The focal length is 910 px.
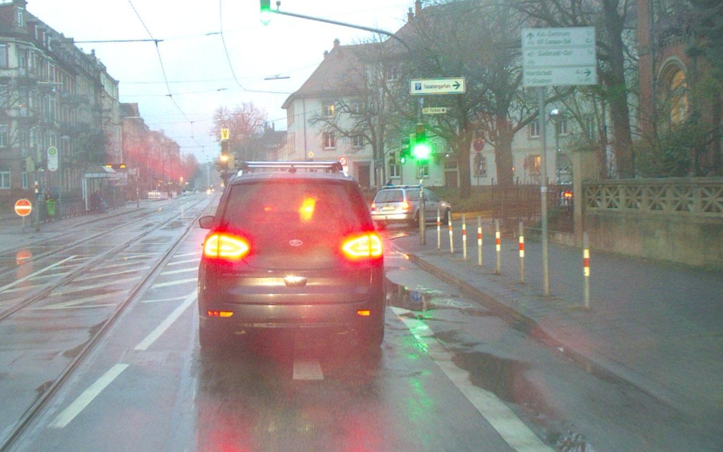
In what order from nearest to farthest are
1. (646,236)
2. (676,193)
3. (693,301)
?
(693,301) < (676,193) < (646,236)

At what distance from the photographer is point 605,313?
10.6 m

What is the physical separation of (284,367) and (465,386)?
1624mm

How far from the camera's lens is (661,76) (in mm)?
24560

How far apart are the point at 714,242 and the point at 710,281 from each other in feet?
6.19

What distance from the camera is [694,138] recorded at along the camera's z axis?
21.1m

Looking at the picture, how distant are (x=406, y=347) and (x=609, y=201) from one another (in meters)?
11.3

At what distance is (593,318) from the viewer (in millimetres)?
10510

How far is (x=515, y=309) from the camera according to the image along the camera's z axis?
1178 centimetres

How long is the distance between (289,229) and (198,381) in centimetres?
149

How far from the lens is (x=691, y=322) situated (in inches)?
392

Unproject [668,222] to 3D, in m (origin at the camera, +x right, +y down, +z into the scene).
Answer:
(5.30, -0.07, 15.90)

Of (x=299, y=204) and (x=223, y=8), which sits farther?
(x=223, y=8)

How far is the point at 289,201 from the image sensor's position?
26.5 ft

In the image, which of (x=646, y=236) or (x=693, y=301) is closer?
(x=693, y=301)

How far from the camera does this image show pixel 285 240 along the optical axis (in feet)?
26.4

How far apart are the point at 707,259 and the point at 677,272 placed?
107 cm

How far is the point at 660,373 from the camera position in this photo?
7815 millimetres

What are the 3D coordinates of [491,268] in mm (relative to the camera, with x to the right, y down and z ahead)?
(2280, 713, 16118)

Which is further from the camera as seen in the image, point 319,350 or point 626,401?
point 319,350

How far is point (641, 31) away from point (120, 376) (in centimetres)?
2539

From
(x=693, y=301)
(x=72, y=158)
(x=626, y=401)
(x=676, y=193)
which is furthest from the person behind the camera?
(x=72, y=158)

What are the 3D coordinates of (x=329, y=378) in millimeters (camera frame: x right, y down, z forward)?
(-281, 1266, 7937)
